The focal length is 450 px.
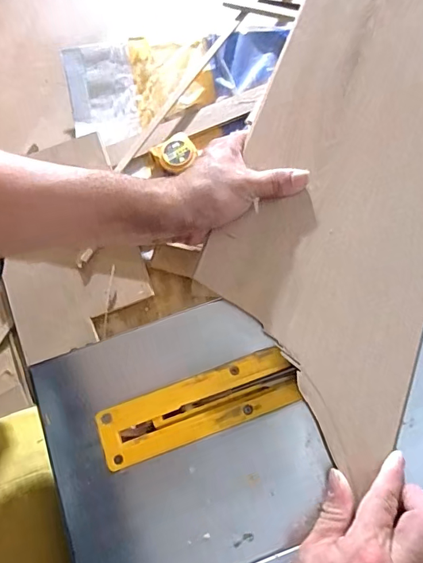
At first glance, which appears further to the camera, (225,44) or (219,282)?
(225,44)

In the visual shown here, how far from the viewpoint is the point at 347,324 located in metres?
0.38

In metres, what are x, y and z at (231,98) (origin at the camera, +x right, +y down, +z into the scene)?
(0.037, -0.319, 0.765)

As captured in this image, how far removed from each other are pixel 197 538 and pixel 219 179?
288 mm

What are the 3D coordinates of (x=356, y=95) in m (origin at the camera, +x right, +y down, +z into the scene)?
(0.146, -0.186, 0.429)

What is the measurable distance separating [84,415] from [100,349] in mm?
55

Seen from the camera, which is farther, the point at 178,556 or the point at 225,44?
the point at 225,44

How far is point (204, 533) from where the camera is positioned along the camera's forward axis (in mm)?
359

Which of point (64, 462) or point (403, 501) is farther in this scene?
point (64, 462)

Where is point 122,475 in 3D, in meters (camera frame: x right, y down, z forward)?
(-0.070, 0.156, 0.373)

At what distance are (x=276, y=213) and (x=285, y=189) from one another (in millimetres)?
24

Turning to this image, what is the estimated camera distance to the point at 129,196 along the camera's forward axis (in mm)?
364

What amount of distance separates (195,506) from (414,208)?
0.32m

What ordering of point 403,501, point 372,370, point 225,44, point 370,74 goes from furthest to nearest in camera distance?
point 225,44 > point 370,74 > point 372,370 > point 403,501

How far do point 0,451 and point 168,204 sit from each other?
0.952 ft

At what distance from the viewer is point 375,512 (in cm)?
31.3

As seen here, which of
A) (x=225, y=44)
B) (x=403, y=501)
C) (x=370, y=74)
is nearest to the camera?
(x=403, y=501)

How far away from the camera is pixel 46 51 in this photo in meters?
0.83

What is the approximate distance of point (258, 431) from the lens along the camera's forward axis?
14.67 inches

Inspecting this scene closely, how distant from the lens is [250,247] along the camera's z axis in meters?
0.40

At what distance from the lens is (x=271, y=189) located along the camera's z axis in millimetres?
390

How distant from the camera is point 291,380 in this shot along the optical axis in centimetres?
38.1
